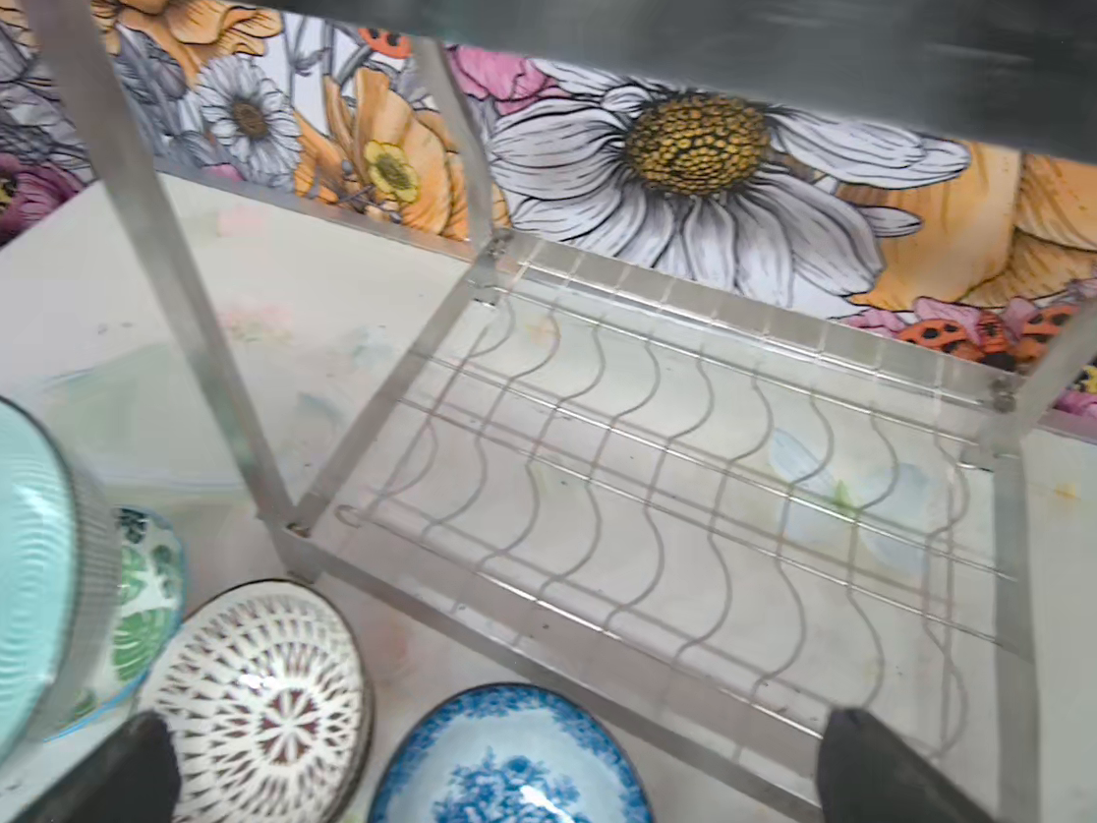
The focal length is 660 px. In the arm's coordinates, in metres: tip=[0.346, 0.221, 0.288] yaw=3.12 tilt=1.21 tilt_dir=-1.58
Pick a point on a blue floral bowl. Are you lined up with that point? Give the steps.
Blue floral bowl: pixel (511, 818)
Where the gripper would land if lowered straight down: below the image
Error right in the image ≈ 0.001 m
Error up in the image ≈ 0.035 m
Image right, in the arm's axes = (cos(yaw), sin(yaw)) = (cos(3.12), sin(3.12)) = (-1.000, 0.022)
Image up, in the arm's axes = (-sin(yaw), cos(yaw)) = (-0.022, -1.000)
Move = error right × image right + error up × image up = 0.001 × (-1.000, 0.022) + 0.035 × (-0.022, -1.000) = (-0.002, -0.035) m
New position = tip + move = (0.346, 0.221) + (-0.002, -0.035) = (0.344, 0.186) m
Distance to move = √((-0.002)² + (-0.035)²) = 0.035 m
Lined up (within 0.02 m)? 0.035 ≥ 0.02, so no
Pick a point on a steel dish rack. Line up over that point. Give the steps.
Steel dish rack: pixel (675, 481)
Where the gripper would land if lowered straight down: below the image
Error right in the image ≈ 0.118 m
Error up in the image ≈ 0.224 m
Image right, in the arm's axes = (cos(yaw), sin(yaw)) = (cos(3.12), sin(3.12)) = (-1.000, 0.022)
Image up, in the arm's axes = (-sin(yaw), cos(yaw)) = (-0.022, -1.000)
Move = error right × image right + error up × image up = 0.118 × (-1.000, 0.022) + 0.224 × (-0.022, -1.000) = (-0.123, -0.221) m
New position = tip + move = (0.346, 0.221) + (-0.123, -0.221) = (0.223, 0.000) m
Distance to move = √((-0.123)² + (-0.221)²) = 0.253 m
Lined up already (within 0.02 m)? 0.253 ≥ 0.02, so no
